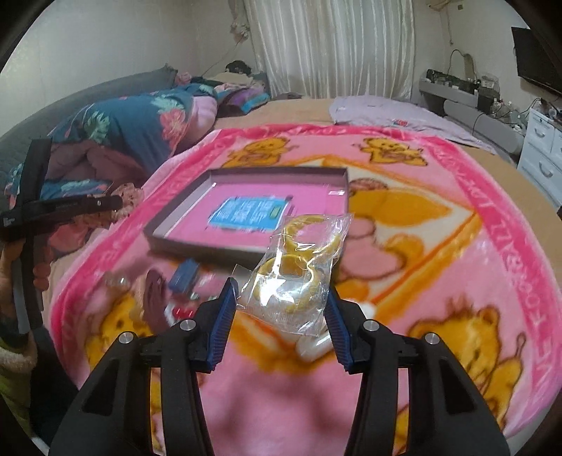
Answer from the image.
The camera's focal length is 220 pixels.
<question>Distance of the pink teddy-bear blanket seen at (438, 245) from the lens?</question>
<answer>246 mm</answer>
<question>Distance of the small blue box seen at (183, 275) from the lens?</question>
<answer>233 mm</answer>
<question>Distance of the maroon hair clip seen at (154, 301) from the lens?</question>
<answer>207 mm</answer>
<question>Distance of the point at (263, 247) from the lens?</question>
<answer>291 mm</answer>
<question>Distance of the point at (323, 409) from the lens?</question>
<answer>129 mm</answer>
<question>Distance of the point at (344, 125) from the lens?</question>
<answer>685 mm</answer>
